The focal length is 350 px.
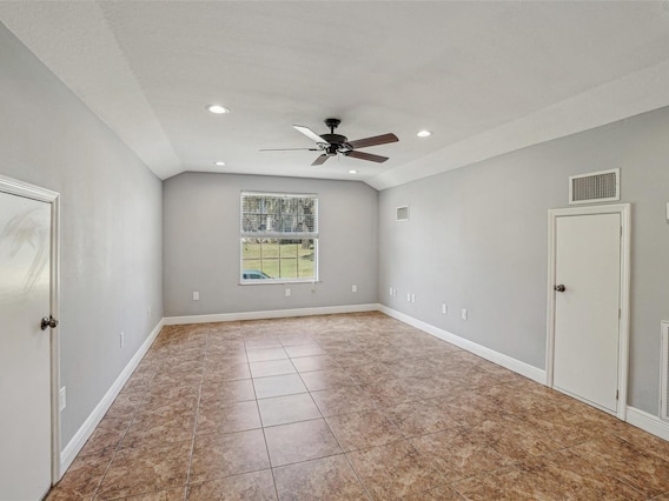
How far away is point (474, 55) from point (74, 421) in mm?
3627

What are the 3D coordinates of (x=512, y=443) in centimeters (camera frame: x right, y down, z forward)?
(129, 139, 249)

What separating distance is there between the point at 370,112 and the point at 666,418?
11.1 ft

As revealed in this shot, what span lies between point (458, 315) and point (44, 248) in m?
4.45

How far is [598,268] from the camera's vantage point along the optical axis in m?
3.01

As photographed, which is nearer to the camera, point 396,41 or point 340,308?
point 396,41

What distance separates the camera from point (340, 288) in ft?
23.0

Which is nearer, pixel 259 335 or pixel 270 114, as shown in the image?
pixel 270 114

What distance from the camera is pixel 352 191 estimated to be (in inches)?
276

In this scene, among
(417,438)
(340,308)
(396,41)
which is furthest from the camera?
(340,308)

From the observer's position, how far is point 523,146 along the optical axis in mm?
3747

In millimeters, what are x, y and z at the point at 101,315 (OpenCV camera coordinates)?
(-1948, 549, 3049)

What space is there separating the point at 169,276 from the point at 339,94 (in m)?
4.61

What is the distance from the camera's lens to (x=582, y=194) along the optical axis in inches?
123

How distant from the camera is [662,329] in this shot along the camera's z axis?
255cm

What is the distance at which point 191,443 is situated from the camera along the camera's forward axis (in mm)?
2572

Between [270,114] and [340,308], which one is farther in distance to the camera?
[340,308]

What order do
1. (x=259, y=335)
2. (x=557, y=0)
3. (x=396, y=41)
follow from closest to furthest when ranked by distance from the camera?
(x=557, y=0), (x=396, y=41), (x=259, y=335)

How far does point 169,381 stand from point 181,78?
9.48 ft

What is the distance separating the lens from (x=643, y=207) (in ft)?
8.74

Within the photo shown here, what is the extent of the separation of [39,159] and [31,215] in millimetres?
338

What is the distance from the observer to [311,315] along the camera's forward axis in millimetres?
6703

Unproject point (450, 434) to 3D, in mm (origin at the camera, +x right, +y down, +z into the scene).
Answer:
(881, 1393, 2632)
